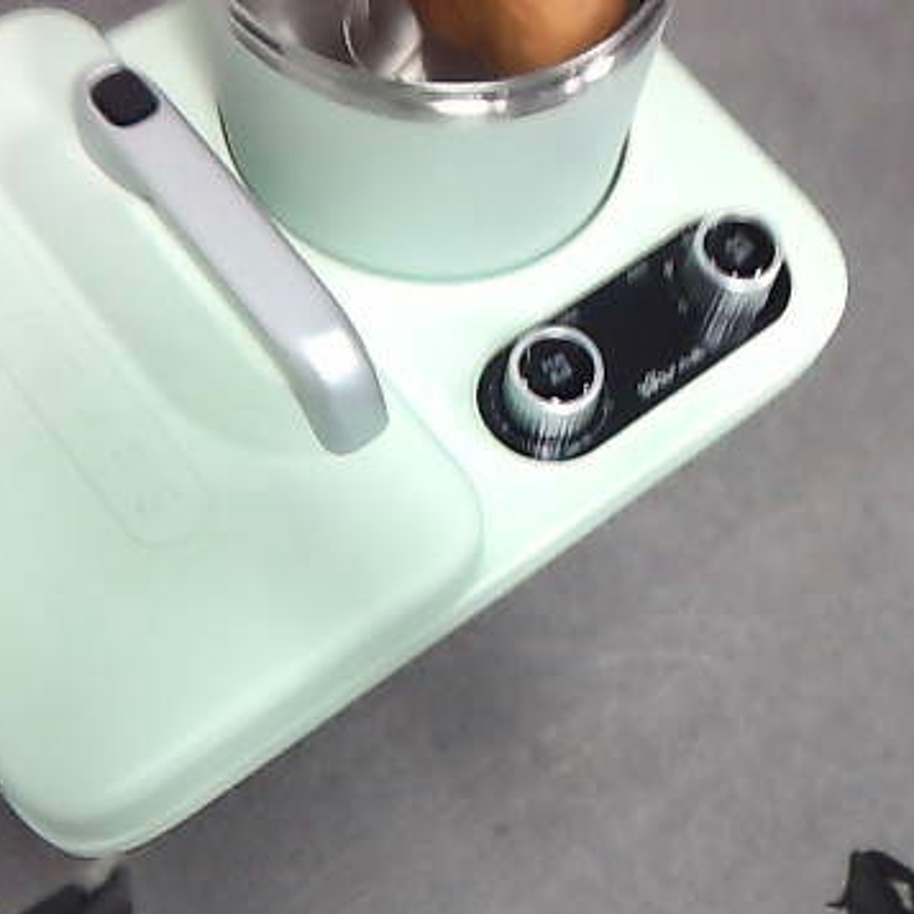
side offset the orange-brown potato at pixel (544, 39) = right by 0.6 inches
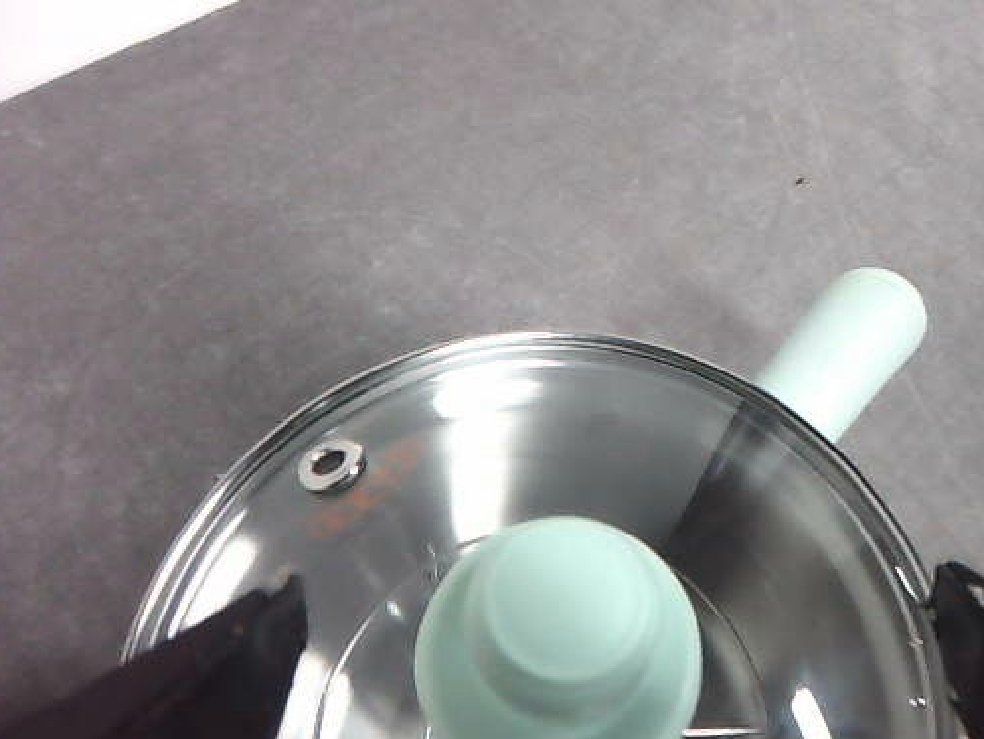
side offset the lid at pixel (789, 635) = right by 1.4 inches
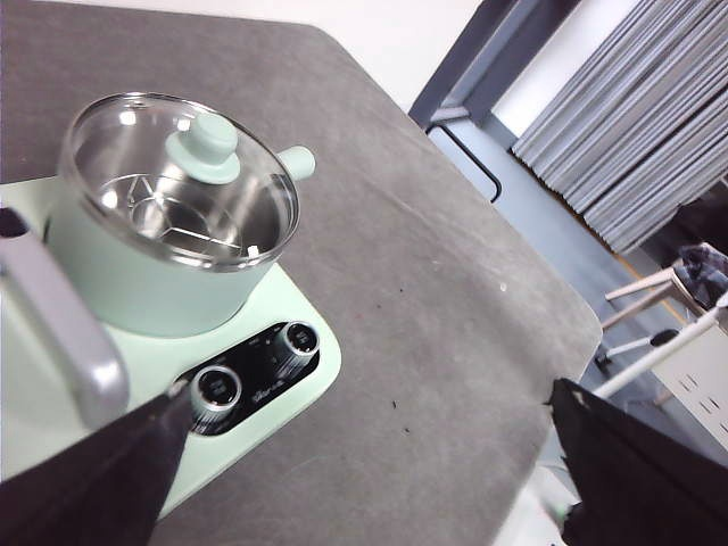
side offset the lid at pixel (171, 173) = left by 5.4 inches
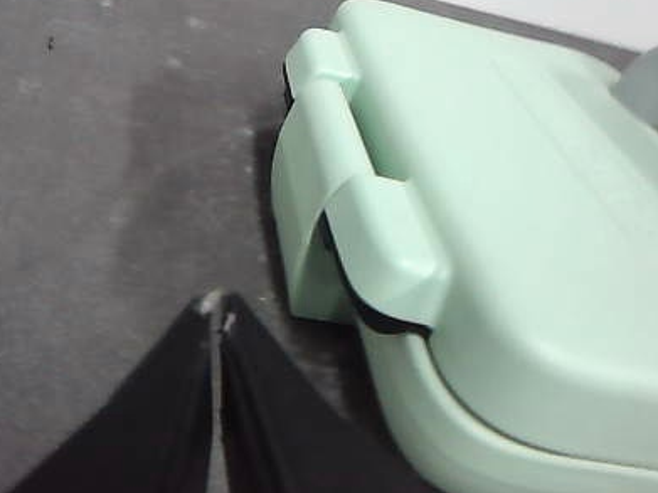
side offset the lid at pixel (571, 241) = right by 4.4 inches
